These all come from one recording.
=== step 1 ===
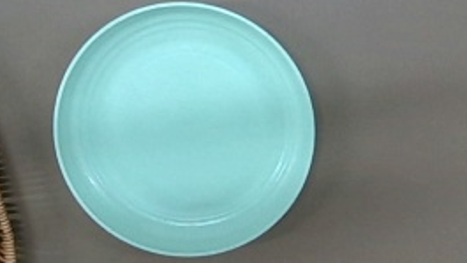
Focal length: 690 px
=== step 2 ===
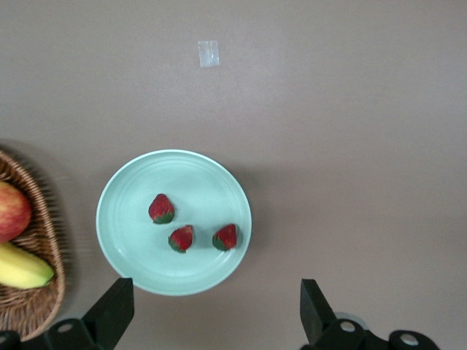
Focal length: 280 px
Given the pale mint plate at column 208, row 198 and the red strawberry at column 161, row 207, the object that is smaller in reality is the red strawberry.
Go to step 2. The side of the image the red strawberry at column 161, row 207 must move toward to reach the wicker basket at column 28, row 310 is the left.
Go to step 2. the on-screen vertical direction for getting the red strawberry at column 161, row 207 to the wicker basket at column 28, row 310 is down
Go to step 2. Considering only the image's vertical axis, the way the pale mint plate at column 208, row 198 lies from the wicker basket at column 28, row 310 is up.
